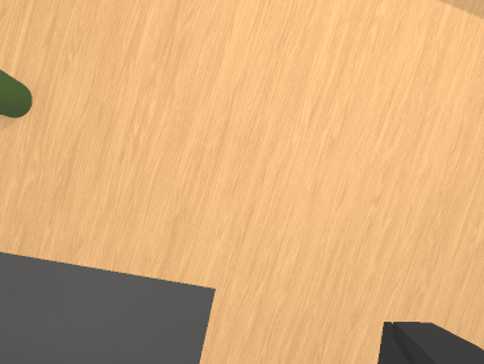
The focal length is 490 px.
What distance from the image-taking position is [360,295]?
1443 mm

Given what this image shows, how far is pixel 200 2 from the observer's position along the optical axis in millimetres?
1289

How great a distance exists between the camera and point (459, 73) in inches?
57.71

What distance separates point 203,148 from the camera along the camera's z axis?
131.2 cm

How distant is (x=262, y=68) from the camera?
1336 millimetres

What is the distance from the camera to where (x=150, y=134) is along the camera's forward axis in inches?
50.34

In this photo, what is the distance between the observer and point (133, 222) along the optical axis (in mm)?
1281

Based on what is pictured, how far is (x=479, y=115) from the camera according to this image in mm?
1489

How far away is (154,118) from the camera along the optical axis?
127.9cm
